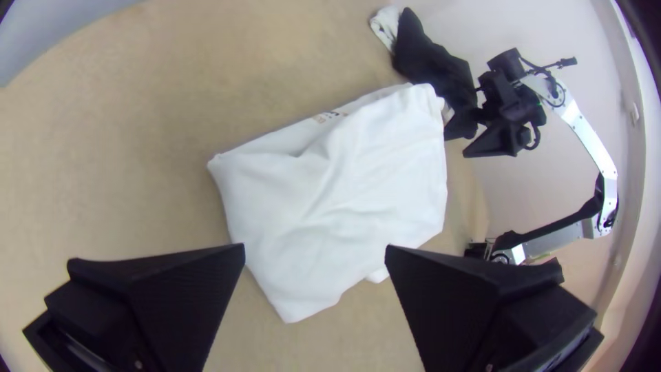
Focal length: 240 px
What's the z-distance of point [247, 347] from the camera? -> Approx. 184 mm.
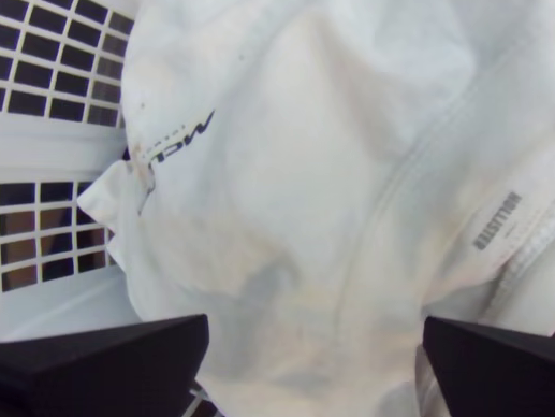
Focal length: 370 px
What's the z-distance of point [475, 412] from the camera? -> Approx. 70 mm.
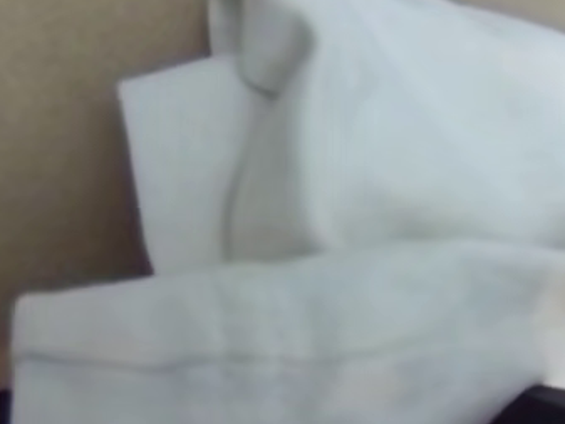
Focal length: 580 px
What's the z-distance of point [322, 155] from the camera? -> Approx. 97 mm.
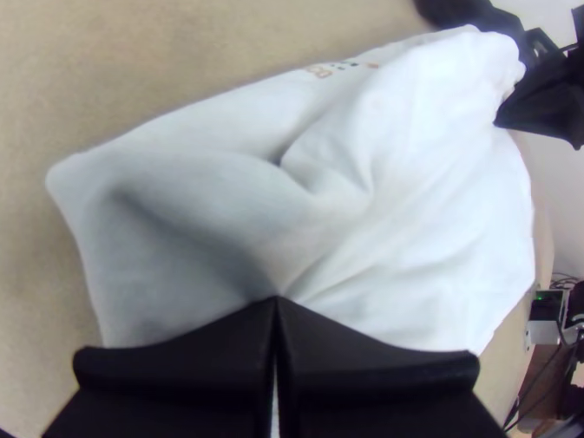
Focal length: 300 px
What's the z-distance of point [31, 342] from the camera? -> Approx. 68 mm.
